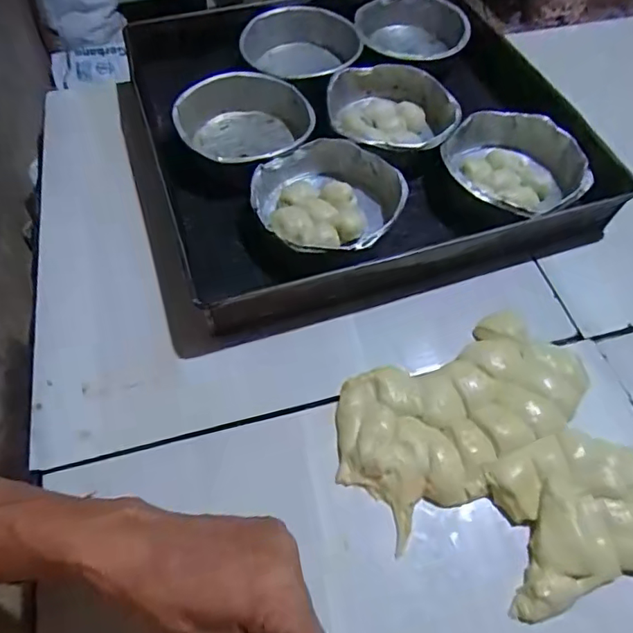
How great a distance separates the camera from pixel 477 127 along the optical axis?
597 millimetres

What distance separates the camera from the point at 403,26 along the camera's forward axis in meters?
0.750

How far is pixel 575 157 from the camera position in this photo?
1.876 ft

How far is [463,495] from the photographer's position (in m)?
0.414

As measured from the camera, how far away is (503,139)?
59.7cm

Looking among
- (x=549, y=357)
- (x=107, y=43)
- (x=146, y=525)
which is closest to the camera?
(x=146, y=525)

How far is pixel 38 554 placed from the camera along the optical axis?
11.21 inches

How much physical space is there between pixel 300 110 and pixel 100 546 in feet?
1.677

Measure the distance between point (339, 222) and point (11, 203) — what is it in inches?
39.44

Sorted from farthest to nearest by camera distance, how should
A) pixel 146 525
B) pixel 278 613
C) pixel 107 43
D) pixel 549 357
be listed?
1. pixel 107 43
2. pixel 549 357
3. pixel 146 525
4. pixel 278 613

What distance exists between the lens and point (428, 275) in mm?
513

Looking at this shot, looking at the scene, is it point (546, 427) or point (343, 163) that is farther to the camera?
point (343, 163)

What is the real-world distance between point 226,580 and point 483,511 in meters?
0.226

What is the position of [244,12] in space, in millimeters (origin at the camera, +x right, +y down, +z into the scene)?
(-97, -415, 670)

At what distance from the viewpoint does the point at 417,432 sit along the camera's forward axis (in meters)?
0.433

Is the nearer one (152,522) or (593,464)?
(152,522)

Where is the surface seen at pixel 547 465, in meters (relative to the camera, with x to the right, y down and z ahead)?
(0.182, 0.115, 0.412)

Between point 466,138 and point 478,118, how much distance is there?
2.8 centimetres

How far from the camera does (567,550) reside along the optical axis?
385 millimetres

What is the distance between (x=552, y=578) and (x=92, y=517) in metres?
0.310

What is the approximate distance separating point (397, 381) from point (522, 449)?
111 millimetres

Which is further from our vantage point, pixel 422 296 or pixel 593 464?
pixel 422 296

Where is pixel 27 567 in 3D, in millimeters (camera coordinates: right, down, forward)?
(-151, 130, 285)
